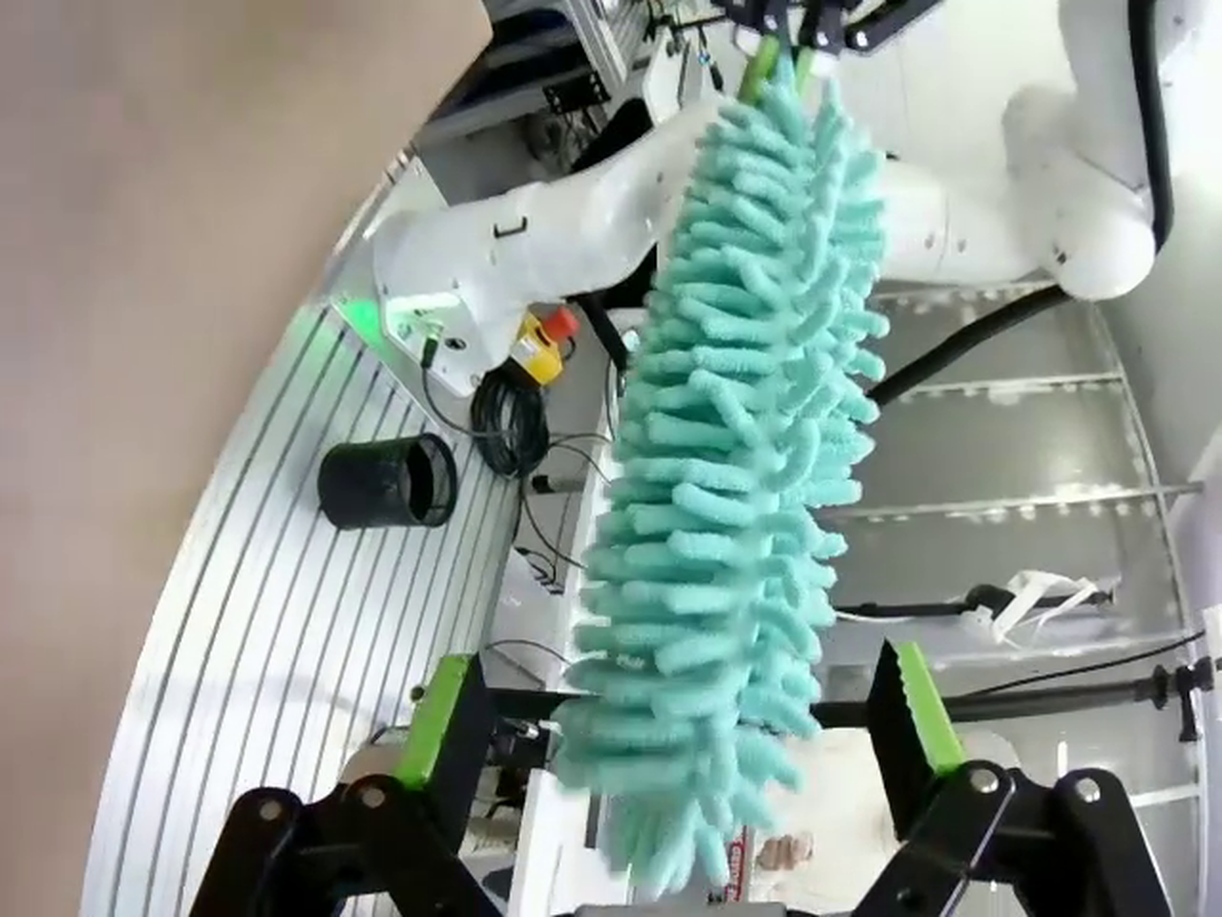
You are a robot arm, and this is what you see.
How much is the width of the black cup at [392, 482]? -> 74mm
Let me know the depth of the black cup at [392, 482]. -> 557mm
What would the black cup at [392, 482] measure tip to tip? -> 126mm
